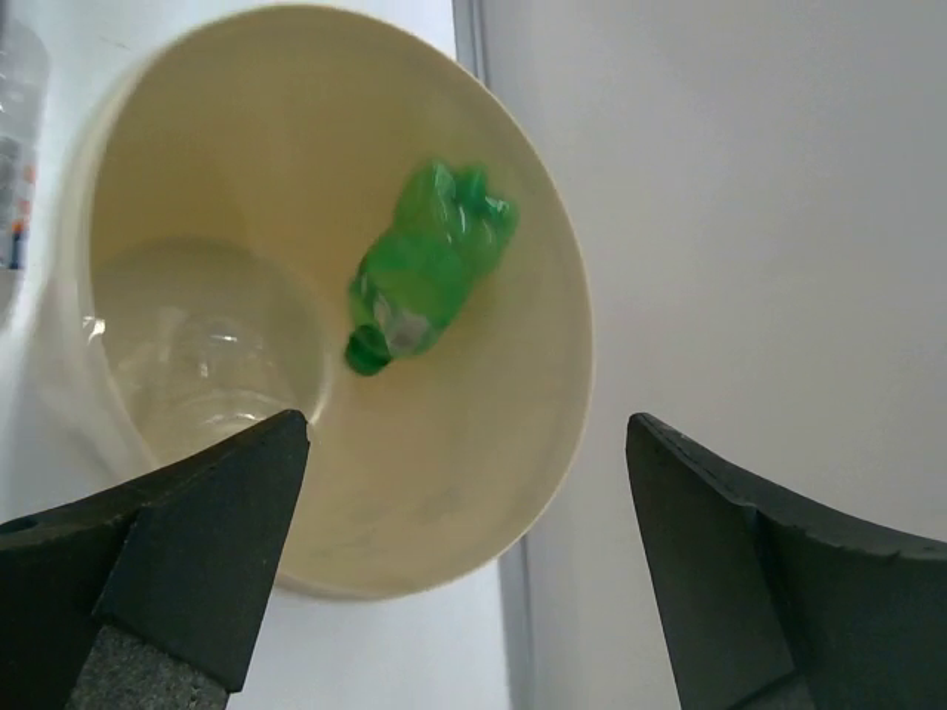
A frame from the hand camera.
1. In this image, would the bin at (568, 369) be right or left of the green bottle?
right
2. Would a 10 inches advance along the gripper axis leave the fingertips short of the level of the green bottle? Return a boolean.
False
